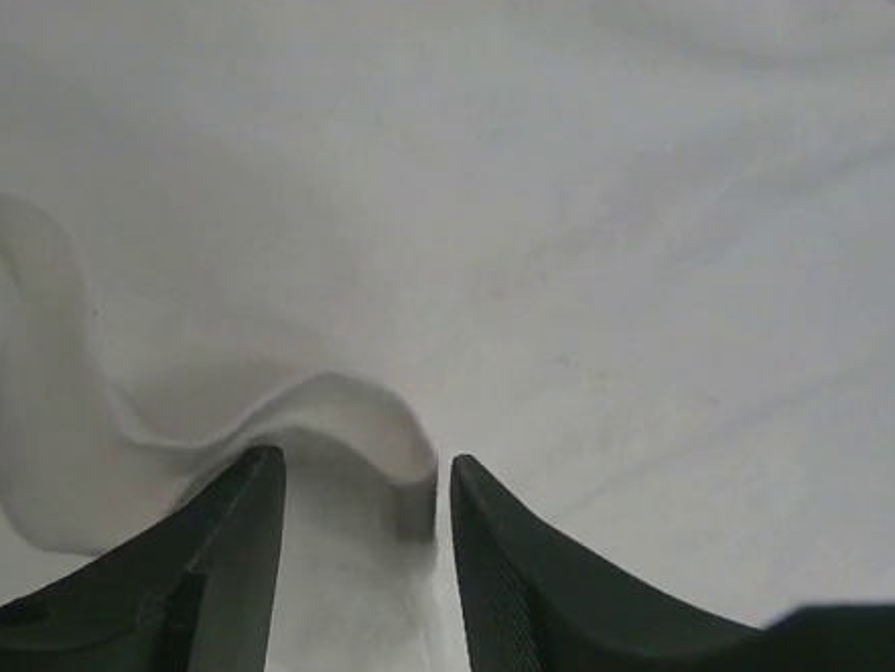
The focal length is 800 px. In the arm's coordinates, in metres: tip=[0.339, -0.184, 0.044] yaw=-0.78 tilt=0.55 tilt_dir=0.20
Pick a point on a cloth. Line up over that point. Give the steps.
Cloth: pixel (615, 189)
Going straight down, the gripper lands at: (324, 412)
Gap right in the picture ≈ 0.066 m
Gap up in the picture ≈ 0.043 m
Picture right, in the arm's axes = (cos(yaw), sin(yaw)) = (cos(-0.78), sin(-0.78)) = (0.711, -0.703)
Picture up, in the arm's axes = (-sin(yaw), cos(yaw)) = (0.703, 0.711)
Move = gap right × picture right + gap up × picture up = 0.066 × (0.711, -0.703) + 0.043 × (0.703, 0.711) = (0.077, -0.016) m
New position = tip + move = (0.339, -0.184) + (0.077, -0.016) = (0.416, -0.200) m
Length of the move = √(0.077² + (-0.016)²) = 0.079 m
Lined up to begin with (within 0.02 m)? 0.079 ≥ 0.02, so no
